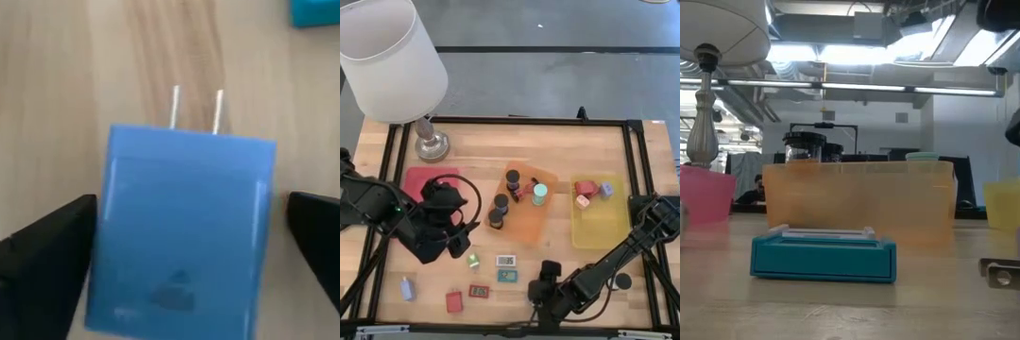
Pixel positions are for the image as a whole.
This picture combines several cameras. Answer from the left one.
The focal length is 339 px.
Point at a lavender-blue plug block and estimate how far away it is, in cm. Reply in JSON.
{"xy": [186, 225], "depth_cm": 8.4}
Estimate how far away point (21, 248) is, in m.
0.069
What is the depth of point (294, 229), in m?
0.104
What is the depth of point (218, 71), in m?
0.114
